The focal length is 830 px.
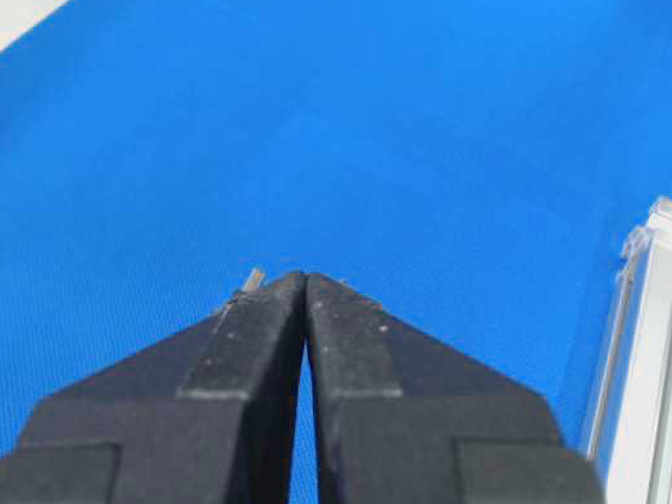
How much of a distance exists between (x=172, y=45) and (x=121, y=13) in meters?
0.031

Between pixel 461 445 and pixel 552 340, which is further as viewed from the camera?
pixel 552 340

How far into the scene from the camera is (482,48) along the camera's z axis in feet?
1.391

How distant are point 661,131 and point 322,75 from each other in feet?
0.551

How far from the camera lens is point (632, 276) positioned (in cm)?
32.2

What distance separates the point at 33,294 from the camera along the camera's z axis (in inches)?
10.53

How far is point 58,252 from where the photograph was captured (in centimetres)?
28.1

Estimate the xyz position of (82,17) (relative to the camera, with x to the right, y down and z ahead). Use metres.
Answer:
(-0.113, -0.105, 0.370)

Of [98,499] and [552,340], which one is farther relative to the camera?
[552,340]

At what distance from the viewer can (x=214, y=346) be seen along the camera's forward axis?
0.102 m

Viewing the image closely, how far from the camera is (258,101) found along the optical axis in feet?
1.173

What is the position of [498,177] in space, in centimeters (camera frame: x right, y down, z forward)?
(6.9, -3.2, 35.9)

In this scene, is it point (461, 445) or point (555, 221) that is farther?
point (555, 221)

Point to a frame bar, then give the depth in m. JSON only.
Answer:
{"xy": [667, 369], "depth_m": 0.290}

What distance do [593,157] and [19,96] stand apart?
0.249m

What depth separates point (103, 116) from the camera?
331mm

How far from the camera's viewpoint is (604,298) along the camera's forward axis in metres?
0.325

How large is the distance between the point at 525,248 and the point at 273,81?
13.1 centimetres
